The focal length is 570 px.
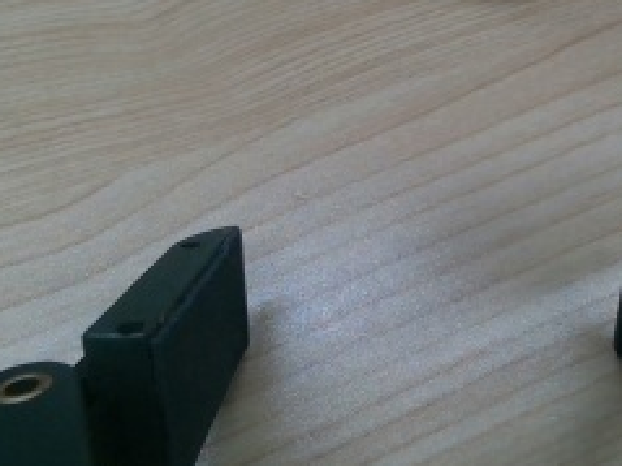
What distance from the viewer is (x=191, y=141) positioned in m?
0.133

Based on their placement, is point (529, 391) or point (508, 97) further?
point (508, 97)

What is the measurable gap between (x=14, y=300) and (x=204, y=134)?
2.04 inches

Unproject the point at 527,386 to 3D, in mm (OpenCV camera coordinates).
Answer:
(39, 28, 99)

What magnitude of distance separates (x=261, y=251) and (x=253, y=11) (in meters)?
0.072

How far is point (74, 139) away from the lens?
0.137m

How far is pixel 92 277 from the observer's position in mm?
119

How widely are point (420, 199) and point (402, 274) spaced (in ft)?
0.060

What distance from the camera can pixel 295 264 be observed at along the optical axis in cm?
11.5

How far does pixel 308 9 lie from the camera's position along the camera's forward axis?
0.496 feet

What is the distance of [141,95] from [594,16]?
117mm

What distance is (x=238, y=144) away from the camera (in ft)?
0.431

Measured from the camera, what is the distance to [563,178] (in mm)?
118

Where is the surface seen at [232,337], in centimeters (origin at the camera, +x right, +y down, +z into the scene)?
(-1.2, 1.6, 8.9)

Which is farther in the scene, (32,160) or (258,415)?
(32,160)

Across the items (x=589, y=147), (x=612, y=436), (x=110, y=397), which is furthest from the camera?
(x=589, y=147)

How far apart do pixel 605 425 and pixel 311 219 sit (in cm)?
6.8

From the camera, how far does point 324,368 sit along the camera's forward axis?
105 mm

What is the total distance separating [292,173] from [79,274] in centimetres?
4.8

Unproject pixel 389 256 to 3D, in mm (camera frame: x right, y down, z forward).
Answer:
(16, 5, 114)

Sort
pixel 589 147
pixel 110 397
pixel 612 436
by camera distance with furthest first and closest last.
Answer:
pixel 589 147
pixel 612 436
pixel 110 397

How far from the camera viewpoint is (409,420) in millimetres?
98

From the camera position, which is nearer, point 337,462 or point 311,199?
point 337,462
